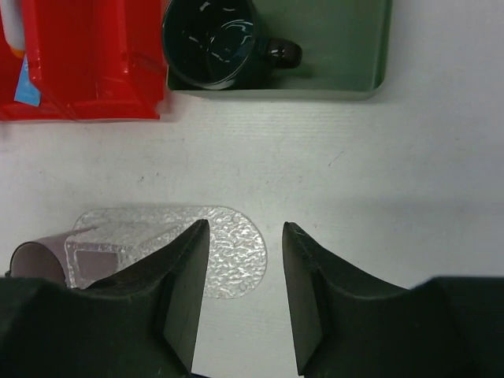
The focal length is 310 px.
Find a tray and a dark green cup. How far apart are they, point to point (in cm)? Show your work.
Tray: pixel (342, 35), depth: about 30.2 cm
Dark green cup: pixel (219, 46), depth: about 32.3 cm
Difference in the image plane: about 12.3 cm
Depth difference = 32.3 - 30.2 = 2.1 cm
Straight-line distance = sqrt(difference in the image plane^2 + depth difference^2) = sqrt(12.3^2 + 2.1^2) = 12.5 cm
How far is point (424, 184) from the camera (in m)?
0.301
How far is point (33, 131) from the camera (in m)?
0.444
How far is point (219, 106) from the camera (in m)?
0.353
